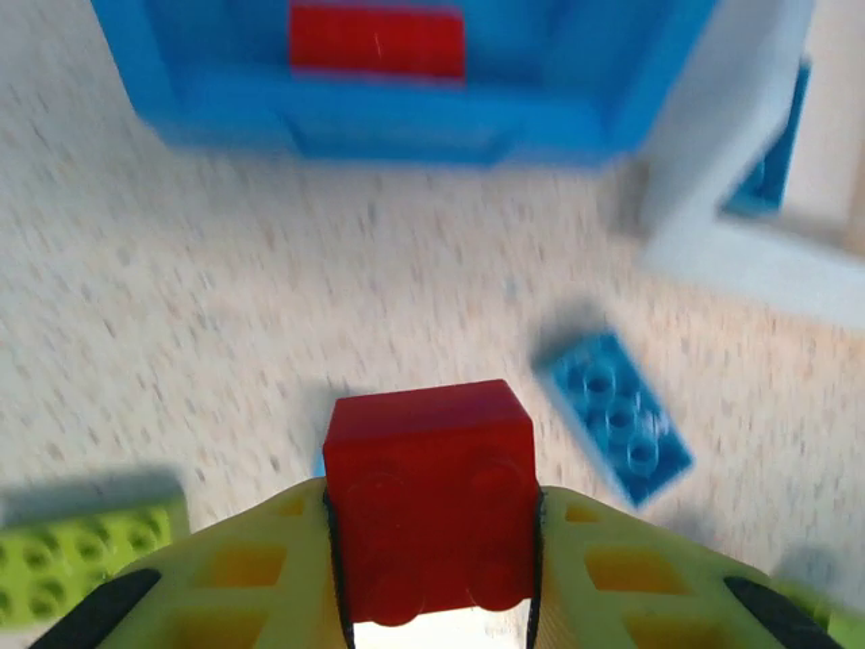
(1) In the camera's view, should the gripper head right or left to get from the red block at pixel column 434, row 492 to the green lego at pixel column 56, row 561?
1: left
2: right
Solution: 1
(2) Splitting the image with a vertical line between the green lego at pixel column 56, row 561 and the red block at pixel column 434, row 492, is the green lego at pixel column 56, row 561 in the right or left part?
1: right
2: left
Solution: 2
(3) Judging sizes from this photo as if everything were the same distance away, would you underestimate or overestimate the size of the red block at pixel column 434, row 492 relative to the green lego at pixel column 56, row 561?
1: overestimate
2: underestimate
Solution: 1
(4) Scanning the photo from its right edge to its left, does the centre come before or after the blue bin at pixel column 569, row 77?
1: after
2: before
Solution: 1
